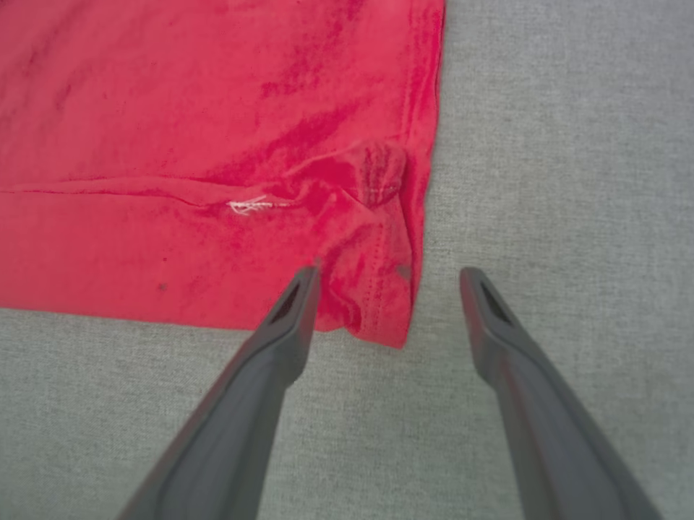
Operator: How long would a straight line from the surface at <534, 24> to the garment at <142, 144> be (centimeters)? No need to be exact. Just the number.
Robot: 21
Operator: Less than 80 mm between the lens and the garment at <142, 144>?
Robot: no
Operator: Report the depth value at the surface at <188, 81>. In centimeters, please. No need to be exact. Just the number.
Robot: 19
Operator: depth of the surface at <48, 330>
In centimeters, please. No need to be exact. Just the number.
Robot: 18
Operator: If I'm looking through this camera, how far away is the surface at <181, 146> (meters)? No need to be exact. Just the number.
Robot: 0.18
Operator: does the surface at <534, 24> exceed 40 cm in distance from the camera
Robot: no
